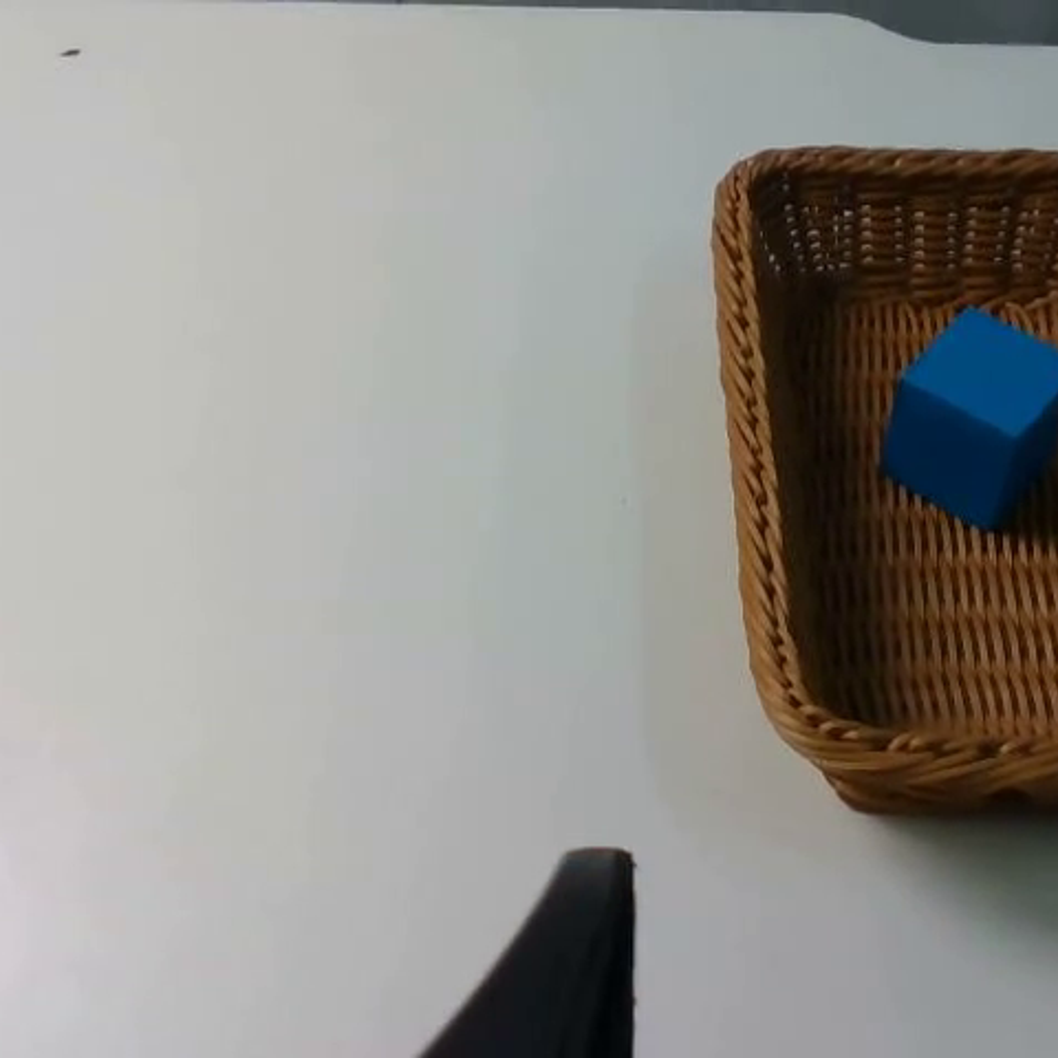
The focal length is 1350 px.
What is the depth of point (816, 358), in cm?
56.9
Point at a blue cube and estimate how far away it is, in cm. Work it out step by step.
Position in the image: (981, 406)
Opposite edges: (935, 500), (1020, 331)
Apparent size = √((1020 − 935)² + (500 − 331)²) = 189 px
Physical size ≈ 6.9 cm
Distance = focal length × physical size ÷ apparent size = 1350 × 6.9 ÷ 189 = 49.3 cm
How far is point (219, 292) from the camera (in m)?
0.59
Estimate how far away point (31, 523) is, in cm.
50.6
